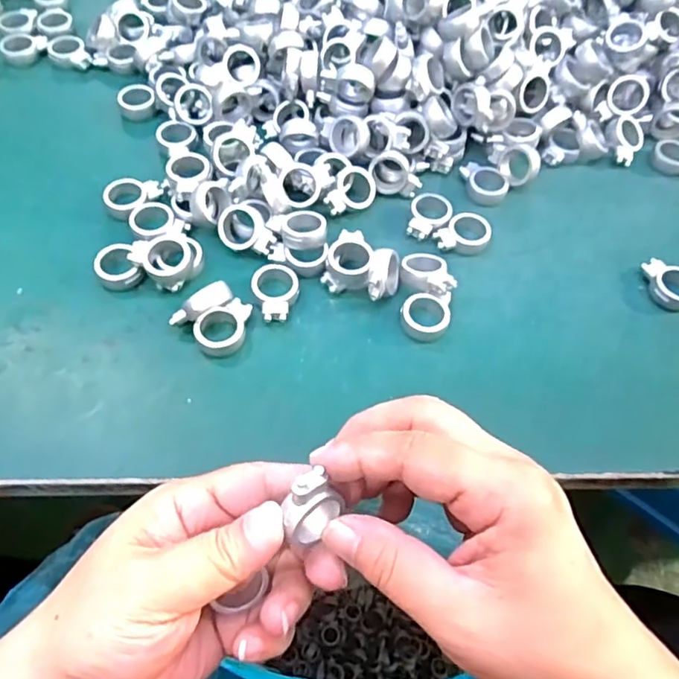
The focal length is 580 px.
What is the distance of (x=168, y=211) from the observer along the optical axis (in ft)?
1.122

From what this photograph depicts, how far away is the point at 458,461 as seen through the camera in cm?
19.2

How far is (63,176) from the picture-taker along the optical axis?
37.0cm

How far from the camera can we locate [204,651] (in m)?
0.225

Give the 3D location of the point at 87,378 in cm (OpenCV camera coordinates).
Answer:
(-12.8, 2.0, 29.5)

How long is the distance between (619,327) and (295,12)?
0.290 meters

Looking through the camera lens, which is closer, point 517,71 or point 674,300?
point 674,300

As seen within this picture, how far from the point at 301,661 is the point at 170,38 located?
29.81 inches

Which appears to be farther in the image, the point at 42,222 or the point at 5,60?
the point at 5,60

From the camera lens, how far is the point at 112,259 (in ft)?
1.073

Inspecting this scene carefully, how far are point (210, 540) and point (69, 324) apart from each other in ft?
0.539

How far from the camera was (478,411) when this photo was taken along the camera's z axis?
29.5cm

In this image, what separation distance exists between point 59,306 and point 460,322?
221mm

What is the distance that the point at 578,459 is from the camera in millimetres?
286

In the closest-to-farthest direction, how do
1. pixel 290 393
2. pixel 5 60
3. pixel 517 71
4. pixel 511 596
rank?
pixel 511 596 → pixel 290 393 → pixel 517 71 → pixel 5 60

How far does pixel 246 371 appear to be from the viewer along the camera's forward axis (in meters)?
0.302

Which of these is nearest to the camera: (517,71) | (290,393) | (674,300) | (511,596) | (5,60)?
(511,596)

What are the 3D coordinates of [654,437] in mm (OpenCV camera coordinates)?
(157, 49, 290)

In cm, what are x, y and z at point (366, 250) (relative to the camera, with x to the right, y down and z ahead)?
(1.5, -4.9, 32.0)

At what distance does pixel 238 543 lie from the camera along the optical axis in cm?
20.9

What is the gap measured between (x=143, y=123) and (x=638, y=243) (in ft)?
1.096

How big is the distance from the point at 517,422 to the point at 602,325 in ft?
0.274
